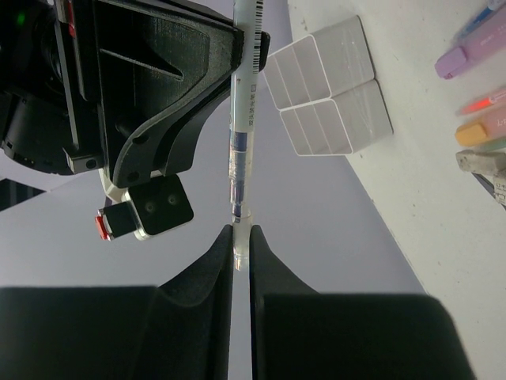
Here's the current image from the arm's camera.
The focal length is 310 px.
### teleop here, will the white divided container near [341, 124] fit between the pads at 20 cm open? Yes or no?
yes

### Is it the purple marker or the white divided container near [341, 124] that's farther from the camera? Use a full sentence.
Looking at the purple marker and the white divided container near [341, 124], the one further back is the white divided container.

